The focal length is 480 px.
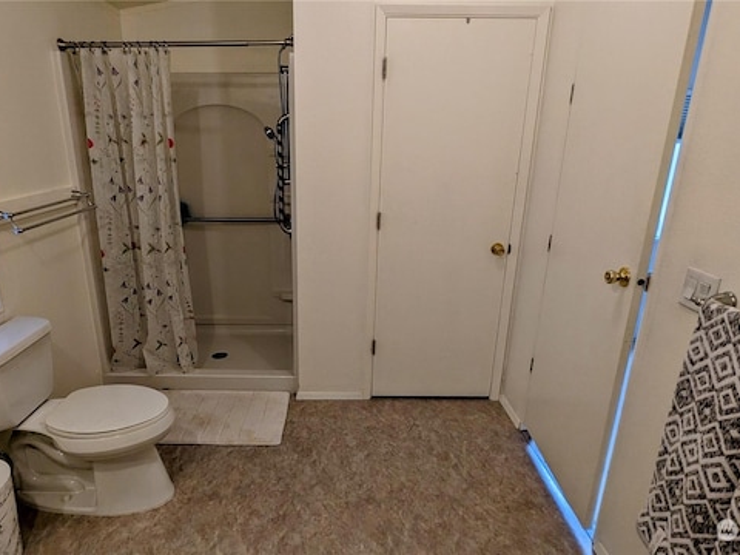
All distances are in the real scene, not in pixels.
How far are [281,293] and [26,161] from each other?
1830 millimetres

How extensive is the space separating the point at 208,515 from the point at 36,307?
1.19 m

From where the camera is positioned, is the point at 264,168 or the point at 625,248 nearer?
the point at 625,248

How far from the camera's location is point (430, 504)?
6.56 ft

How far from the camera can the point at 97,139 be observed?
2.37 metres

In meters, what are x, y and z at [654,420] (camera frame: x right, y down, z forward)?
(0.82, 0.42, 1.48)

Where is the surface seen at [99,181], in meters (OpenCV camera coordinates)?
(-1.42, -0.51, 2.41)

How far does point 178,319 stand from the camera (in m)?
2.69

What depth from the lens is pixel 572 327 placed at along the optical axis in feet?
6.41

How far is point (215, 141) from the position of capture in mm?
3190

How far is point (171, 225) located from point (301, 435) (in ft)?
4.33

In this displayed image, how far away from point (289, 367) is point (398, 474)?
1.07 metres

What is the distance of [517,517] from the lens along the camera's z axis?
77.2 inches

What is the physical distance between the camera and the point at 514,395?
2.61 m

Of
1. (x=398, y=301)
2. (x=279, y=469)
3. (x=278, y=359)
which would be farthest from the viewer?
(x=278, y=359)

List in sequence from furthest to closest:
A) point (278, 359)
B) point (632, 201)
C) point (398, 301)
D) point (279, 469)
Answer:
point (278, 359), point (398, 301), point (279, 469), point (632, 201)

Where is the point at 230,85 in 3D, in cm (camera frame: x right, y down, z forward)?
(-90, -123, 303)

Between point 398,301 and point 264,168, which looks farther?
point 264,168

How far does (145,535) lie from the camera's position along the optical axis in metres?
1.75

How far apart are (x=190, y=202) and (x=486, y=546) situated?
8.91ft

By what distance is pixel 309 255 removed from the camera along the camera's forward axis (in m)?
2.48

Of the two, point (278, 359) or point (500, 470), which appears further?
point (278, 359)

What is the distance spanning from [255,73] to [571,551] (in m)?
2.97
